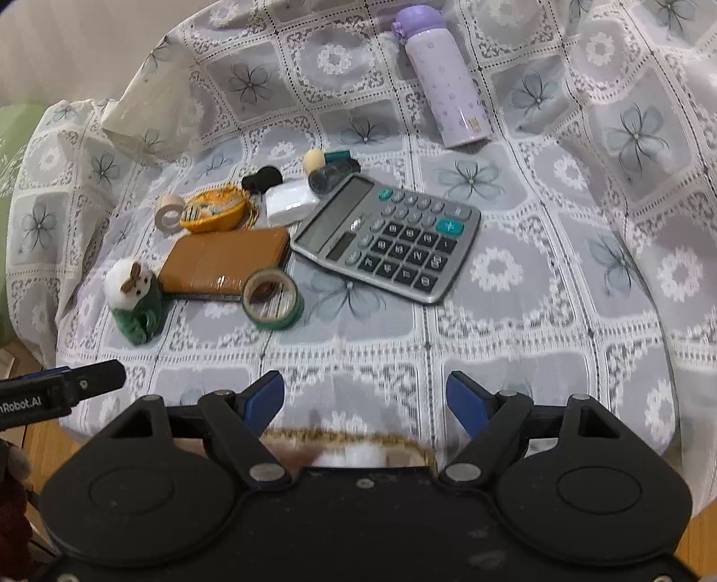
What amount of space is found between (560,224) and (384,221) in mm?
159

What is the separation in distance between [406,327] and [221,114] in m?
0.431

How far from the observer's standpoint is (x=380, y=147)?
404 millimetres

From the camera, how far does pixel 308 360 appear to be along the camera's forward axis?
23.4cm

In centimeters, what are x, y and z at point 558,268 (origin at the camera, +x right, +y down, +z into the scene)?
(14.9, -2.0, 23.2)

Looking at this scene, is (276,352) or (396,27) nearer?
(276,352)

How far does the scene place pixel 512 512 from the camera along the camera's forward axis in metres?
0.042

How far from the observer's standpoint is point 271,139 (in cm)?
45.3

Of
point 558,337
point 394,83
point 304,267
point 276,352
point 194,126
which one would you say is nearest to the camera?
point 558,337

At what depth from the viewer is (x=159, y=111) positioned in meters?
0.400

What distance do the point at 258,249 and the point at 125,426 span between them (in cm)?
25.1

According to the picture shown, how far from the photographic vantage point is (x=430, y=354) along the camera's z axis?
21.7 cm

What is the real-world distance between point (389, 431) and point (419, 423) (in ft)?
0.064

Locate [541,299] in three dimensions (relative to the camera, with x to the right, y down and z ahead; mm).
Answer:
(127, 3, 223)

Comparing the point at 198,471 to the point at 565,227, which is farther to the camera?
the point at 565,227

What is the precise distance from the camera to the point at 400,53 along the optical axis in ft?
1.146

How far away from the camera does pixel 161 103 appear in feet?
1.271

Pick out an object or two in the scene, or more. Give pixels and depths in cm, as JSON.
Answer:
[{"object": "basket", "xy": [350, 441], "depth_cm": 19.9}]
